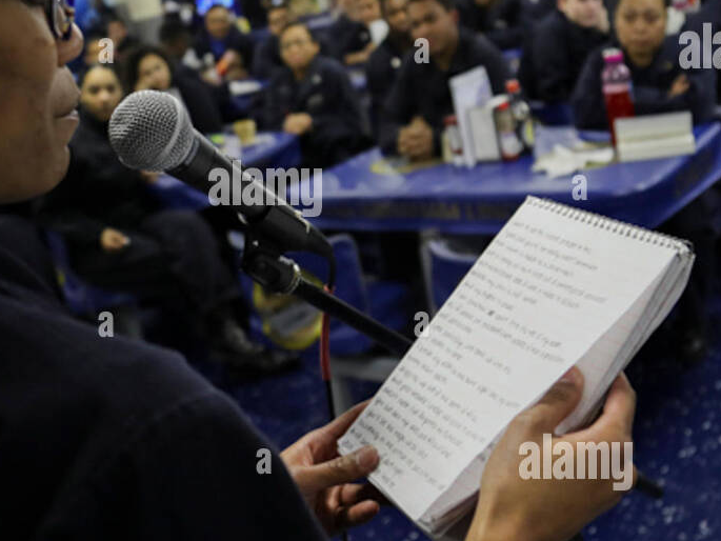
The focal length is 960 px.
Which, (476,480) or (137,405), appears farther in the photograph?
(476,480)

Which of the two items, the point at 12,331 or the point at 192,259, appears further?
the point at 192,259

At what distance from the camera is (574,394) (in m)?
0.93

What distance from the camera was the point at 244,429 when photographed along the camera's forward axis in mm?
600

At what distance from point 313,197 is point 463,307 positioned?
2648 millimetres

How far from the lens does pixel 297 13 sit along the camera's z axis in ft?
39.1

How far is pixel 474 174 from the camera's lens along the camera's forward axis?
3620 millimetres

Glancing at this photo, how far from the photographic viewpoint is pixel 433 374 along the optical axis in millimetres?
1031

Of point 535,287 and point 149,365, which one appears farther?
point 535,287

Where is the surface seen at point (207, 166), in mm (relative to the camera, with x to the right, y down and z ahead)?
(-169, -114, 1050)

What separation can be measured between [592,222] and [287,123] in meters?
4.86

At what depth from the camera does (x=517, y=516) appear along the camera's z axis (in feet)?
2.87

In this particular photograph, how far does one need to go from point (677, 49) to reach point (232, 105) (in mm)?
4699

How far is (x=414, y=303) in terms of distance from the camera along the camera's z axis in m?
3.65

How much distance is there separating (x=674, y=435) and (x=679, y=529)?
0.53 m

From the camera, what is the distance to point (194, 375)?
60 centimetres

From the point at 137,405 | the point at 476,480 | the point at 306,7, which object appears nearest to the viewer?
the point at 137,405

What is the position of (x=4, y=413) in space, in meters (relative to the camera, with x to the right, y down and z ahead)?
(-0.21, 0.08, 0.55)

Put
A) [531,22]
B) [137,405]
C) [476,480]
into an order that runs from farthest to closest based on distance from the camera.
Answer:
[531,22]
[476,480]
[137,405]

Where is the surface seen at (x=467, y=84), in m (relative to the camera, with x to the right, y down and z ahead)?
(0.41, -0.72, 3.76)

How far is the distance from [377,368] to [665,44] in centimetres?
179

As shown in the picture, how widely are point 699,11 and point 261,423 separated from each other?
2.96 metres

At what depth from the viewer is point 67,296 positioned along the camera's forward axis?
441 cm
